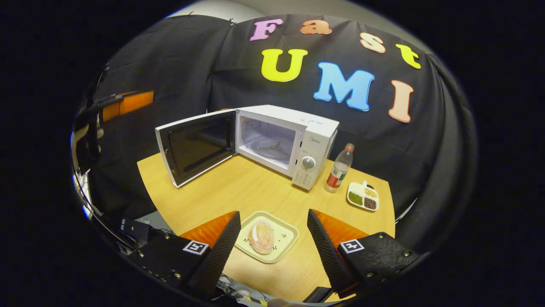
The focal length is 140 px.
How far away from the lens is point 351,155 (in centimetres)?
40.7

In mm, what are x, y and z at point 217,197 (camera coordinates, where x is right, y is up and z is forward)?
(-178, -150, 393)

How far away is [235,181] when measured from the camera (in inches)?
18.72

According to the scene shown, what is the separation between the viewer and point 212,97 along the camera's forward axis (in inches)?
36.34

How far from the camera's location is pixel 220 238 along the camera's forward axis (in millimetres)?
84

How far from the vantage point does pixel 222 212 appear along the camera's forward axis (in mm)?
343

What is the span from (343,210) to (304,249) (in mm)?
220

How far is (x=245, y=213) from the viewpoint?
1.171 ft

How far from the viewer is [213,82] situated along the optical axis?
87.1 centimetres

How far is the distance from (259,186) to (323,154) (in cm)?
25.6

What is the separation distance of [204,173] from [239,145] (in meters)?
0.21

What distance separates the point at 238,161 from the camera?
1.959ft

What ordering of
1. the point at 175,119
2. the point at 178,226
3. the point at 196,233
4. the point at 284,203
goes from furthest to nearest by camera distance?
the point at 175,119
the point at 284,203
the point at 178,226
the point at 196,233

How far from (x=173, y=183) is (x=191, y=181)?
7.8cm

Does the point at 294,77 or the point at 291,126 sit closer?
the point at 291,126

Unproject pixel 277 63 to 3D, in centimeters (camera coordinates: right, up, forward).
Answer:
(2.8, 72.8, 73.3)

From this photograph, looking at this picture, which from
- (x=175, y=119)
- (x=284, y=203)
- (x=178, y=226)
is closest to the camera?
(x=178, y=226)

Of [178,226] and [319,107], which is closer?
[178,226]

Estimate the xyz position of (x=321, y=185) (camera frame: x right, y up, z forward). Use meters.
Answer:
(0.196, -0.136, 0.519)

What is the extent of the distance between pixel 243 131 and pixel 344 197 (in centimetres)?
52.6

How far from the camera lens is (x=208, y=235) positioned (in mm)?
85

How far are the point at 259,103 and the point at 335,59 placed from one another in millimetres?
647

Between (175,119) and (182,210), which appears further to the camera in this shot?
(175,119)
